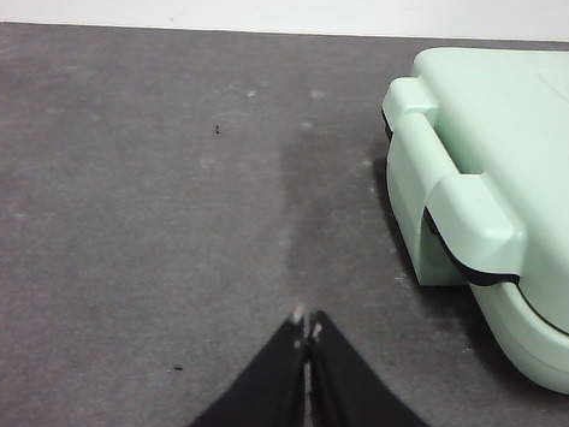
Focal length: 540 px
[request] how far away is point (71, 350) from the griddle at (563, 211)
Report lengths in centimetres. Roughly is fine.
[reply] about 23 cm
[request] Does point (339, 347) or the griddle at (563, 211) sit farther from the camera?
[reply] the griddle at (563, 211)
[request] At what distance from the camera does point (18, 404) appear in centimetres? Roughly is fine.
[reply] about 24 cm
